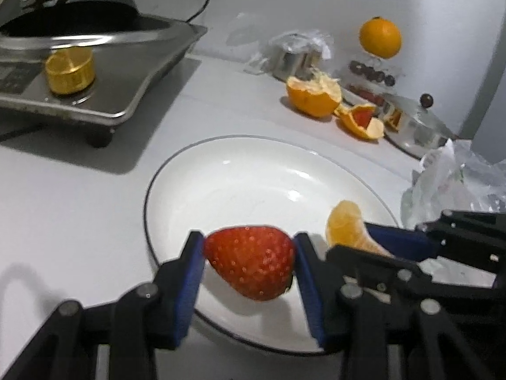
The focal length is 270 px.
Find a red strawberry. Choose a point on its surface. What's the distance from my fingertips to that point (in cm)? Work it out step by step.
Where the fingertips would meet: pixel (246, 243), depth ≈ 13.1 cm
Red strawberry: pixel (251, 263), depth ≈ 10.0 cm
Ahead = object depth - fingertip depth = 10.0 - 13.1 = -3.1 cm
Right of the fingertips ≈ 0.2 cm
Down from the fingertips ≈ 0.0 cm
Distance = √(ahead² + right² + down²) = √((-3.1)² + 0.2² + 0.0²) = 3.1 cm
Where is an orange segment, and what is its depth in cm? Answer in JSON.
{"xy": [346, 226], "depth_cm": 14.8}
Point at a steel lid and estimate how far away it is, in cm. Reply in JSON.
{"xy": [416, 124], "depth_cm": 38.9}
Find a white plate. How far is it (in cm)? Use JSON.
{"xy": [249, 175], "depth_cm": 22.8}
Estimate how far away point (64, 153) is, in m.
0.21
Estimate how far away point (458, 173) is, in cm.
29.0
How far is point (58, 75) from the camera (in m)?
0.14
